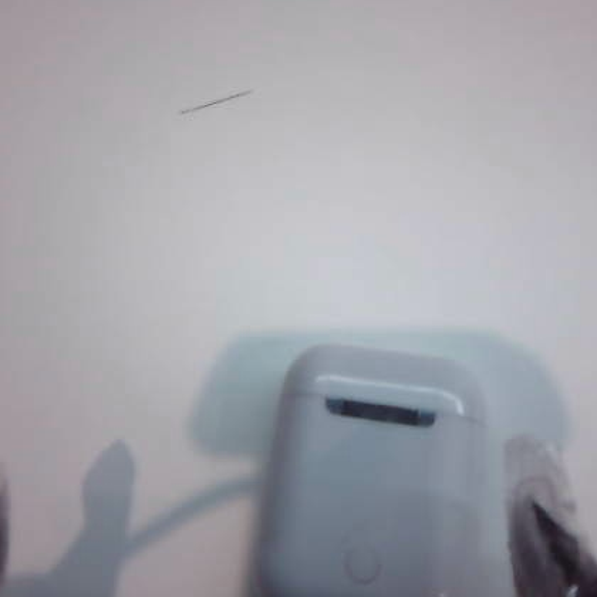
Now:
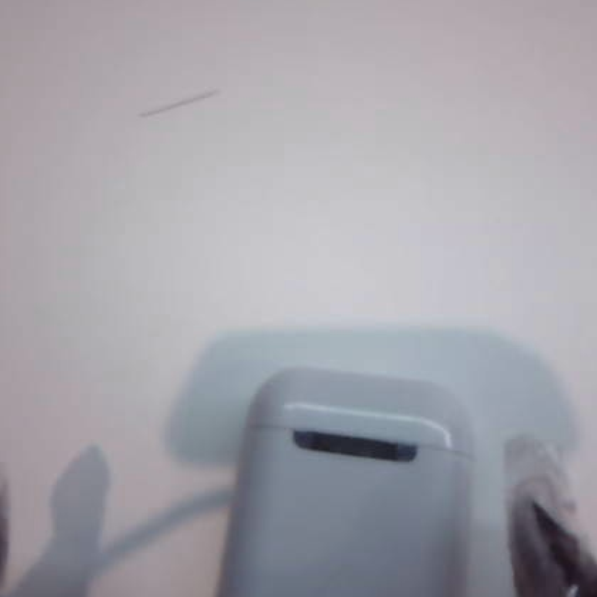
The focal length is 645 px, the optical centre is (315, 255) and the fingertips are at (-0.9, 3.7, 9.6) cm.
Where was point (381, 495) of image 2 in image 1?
[403, 457]
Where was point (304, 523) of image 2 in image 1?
[335, 483]
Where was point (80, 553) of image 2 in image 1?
[109, 541]
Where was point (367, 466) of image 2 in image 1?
[391, 431]
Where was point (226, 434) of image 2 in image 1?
[249, 426]
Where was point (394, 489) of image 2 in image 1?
[414, 452]
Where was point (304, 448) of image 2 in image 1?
[336, 414]
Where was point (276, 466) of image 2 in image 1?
[310, 432]
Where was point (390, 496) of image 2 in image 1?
[410, 458]
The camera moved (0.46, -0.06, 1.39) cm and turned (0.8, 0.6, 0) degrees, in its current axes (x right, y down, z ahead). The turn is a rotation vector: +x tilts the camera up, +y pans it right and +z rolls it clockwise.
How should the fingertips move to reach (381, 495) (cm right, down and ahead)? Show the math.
Match in image 1: (403, 457)
Lens distortion: small
With the camera's turn undone = (403, 457) rotated by (-0.8, -0.6, 0) degrees = (397, 467)
Parallax in y = 467 - 495 = -28 px
Pixels from centre = 467 - 255 = 212 px
Depth = (focal length · move down - pixels from centre · move ahead) / parallax = (645 · (-0.06) - 212 · 1.39) / (-28) = (-38.7 - 294.68) / (-28) = -333.38 / (-28) = 11.9 cm
Right of the camera = (x - centre x) · depth / focal length = (381 - 315) · 11.9 / 645 = 1.2 cm
Down from the camera = (y - centre y) · depth / focal length = (495 - 255) · 11.9 / 645 = 4.4 cm
From the fingertips = (right, down, depth) - fingertips = (1.2, 4.4, 11.9) - (-0.9, 3.7, 9.6) = (2.1, 0.7, 2.3) cm
Between the fingers? no
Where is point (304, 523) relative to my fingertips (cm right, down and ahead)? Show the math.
Match in image 1: (335, 483)
Lens distortion: small
With the camera's turn undone = (335, 483) rotated by (-0.8, -0.6, 0) degrees = (328, 493)
Parallax in y = 493 - 523 = -30 px
Pixels from centre = 493 - 255 = 238 px
Depth = (focal length · move down - pixels from centre · move ahead) / parallax = (645 · (-0.06) - 238 · 1.39) / (-30) = (-38.7 - 330.82) / (-30) = -369.52 / (-30) = 12.3 cm
Right of the camera = (x - centre x) · depth / focal length = (304 - 315) · 12.3 / 645 = -0.2 cm
Down from the camera = (y - centre y) · depth / focal length = (523 - 255) · 12.3 / 645 = 5.1 cm
From the fingertips = (right, down, depth) - fingertips = (-0.2, 5.1, 12.3) - (-0.9, 3.7, 9.6) = (0.7, 1.4, 2.7) cm
Between the fingers? no
